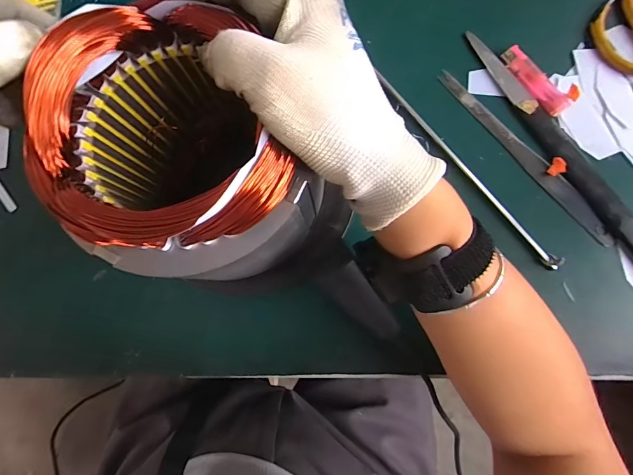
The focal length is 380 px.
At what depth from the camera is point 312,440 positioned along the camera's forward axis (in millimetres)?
424

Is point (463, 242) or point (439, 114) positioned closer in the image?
point (463, 242)

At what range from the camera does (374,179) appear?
177mm

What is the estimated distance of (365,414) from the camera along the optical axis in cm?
47.0

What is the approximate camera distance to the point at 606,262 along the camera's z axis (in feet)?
1.059

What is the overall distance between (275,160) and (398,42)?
0.267 meters

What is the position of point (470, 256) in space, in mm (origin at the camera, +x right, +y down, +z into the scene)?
(80, 8, 197)

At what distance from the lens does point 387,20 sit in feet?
1.222

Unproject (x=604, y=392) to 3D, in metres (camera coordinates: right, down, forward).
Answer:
(0.827, 0.437, 1.137)

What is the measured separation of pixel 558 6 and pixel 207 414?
0.559m

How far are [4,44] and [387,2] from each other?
0.341 m

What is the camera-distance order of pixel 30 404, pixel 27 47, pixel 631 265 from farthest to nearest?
pixel 30 404 → pixel 631 265 → pixel 27 47

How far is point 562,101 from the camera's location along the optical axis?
1.095 feet

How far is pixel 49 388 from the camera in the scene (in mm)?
1135

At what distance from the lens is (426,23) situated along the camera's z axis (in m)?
0.367

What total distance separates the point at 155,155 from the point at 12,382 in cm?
122.5

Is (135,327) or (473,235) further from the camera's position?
(135,327)

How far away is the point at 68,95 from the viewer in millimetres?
191

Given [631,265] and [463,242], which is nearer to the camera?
[463,242]

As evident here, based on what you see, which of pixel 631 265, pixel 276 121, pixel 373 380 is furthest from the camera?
pixel 373 380

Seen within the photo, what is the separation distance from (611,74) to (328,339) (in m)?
0.358

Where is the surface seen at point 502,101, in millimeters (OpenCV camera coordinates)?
(176, -130, 346)

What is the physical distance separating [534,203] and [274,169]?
0.259 metres
